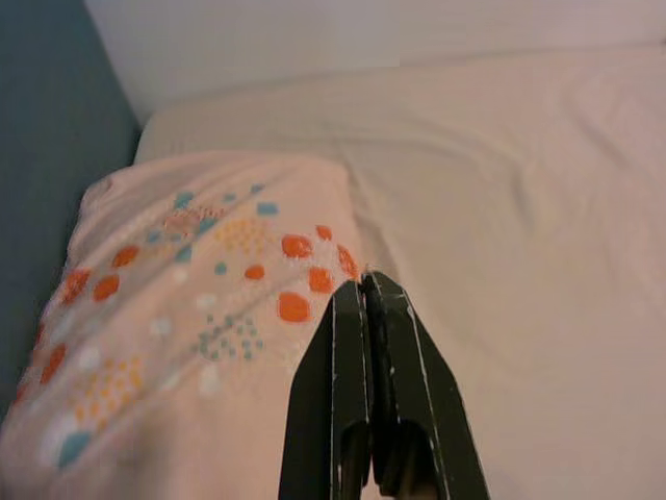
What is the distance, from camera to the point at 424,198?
0.629 metres

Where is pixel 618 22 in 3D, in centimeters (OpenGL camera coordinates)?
(59.4, 48.2, -90.6)

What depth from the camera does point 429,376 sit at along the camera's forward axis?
72 mm

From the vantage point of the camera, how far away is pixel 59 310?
385 mm

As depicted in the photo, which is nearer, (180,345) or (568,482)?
(180,345)

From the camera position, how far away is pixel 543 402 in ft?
1.429

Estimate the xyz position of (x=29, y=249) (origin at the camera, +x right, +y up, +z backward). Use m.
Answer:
(-0.302, 0.000, -0.413)

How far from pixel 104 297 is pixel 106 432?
13.2 cm

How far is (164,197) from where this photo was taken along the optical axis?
49.3cm

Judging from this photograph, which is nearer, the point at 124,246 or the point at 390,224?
the point at 124,246

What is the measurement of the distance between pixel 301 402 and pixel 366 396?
0.011m

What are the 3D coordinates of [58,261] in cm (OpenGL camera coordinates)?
(-30.4, -1.4, -46.0)

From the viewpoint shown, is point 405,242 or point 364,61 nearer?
point 405,242

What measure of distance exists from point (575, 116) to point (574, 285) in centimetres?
40.2

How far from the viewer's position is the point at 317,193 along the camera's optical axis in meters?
0.516

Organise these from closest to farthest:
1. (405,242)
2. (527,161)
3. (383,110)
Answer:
(405,242) < (527,161) < (383,110)

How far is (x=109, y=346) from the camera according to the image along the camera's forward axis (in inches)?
13.42

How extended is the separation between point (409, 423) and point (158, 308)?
342mm

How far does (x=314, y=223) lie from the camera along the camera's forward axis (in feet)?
1.527

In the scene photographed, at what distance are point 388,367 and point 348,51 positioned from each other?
863 millimetres

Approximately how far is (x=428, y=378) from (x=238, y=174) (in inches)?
19.09

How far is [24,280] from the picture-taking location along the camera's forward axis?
0.395 meters

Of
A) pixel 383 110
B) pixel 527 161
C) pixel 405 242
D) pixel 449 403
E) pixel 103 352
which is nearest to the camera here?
pixel 449 403
